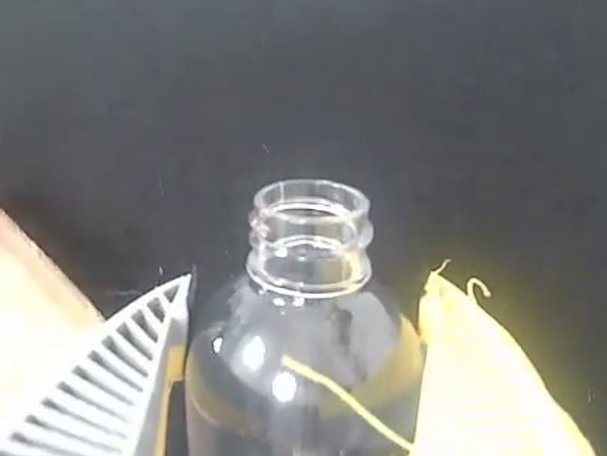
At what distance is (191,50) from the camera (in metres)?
0.388

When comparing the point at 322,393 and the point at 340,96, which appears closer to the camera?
the point at 322,393

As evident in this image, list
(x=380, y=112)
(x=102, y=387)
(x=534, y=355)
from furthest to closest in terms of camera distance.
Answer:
(x=380, y=112) > (x=534, y=355) > (x=102, y=387)

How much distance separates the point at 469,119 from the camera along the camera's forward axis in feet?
1.062

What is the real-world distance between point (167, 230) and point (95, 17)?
202 mm

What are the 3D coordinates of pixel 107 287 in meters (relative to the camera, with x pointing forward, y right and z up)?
(0.282, -0.086, -0.026)

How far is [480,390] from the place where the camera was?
0.100 meters

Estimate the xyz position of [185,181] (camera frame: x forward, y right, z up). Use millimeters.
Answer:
(319, -59, 23)

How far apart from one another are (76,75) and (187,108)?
8.3 centimetres

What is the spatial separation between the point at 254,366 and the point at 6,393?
168 mm

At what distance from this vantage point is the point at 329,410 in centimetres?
10.5

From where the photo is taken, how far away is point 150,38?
0.401m

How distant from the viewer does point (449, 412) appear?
97 mm

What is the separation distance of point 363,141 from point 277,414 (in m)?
0.231

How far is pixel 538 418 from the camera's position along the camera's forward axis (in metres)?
0.092

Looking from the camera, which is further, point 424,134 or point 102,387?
point 424,134

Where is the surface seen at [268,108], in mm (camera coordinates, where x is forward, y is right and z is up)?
(347, -19, 65)

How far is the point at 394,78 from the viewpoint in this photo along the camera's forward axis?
350 mm

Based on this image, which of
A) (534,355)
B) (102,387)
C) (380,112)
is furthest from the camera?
(380,112)

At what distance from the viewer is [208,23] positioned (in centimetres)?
40.4

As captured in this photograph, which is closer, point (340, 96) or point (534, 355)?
point (534, 355)

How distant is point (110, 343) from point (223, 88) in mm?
274

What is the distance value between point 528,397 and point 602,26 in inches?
12.63
